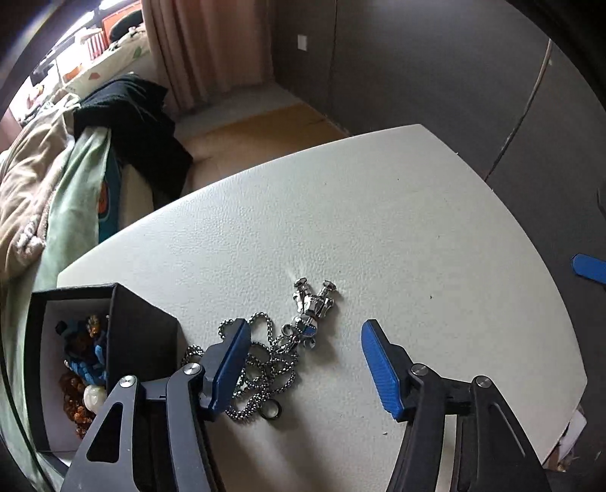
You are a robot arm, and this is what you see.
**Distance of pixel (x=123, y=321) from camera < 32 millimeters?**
no

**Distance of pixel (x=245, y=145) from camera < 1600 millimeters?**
yes

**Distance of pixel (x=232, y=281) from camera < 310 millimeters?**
yes

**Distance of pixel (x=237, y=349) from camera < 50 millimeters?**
no

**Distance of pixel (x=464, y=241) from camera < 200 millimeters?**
yes

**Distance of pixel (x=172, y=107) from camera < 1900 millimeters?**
yes

